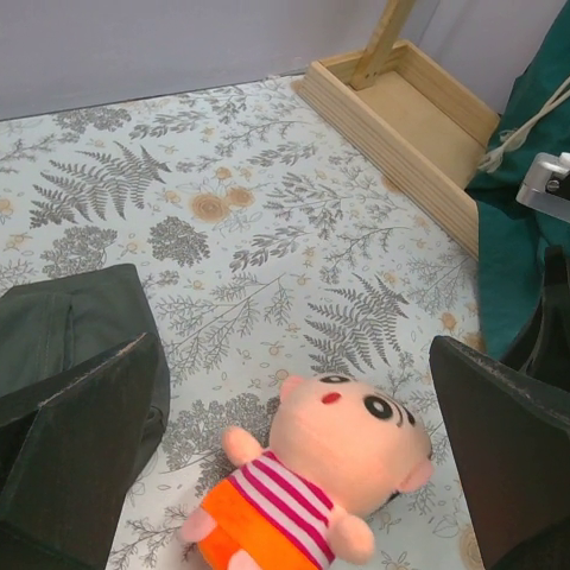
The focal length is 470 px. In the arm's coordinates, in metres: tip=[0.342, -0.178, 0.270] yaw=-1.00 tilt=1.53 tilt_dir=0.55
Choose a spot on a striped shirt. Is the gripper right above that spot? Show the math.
Striped shirt: pixel (287, 499)
Going straight down, the gripper lands at: (189, 508)
Error right in the picture ≈ 0.052 m
Error up in the picture ≈ -0.006 m
Picture right, in the arm's axes = (cos(yaw), sin(yaw)) = (cos(-1.00), sin(-1.00)) = (0.540, -0.841)
Picture up, in the arm's axes = (-sin(yaw), cos(yaw)) = (0.841, 0.540)
Move = error right · picture right + error up · picture up = 0.052 · (0.540, -0.841) + (-0.006) · (0.841, 0.540) = (0.023, -0.047) m
Goal = tip + move = (0.342, -0.178) + (0.023, -0.047) = (0.365, -0.225) m
Length of the move = √(0.023² + (-0.047)²) = 0.052 m
Lined up (within 0.02 m)? 0.052 ≥ 0.02, so no
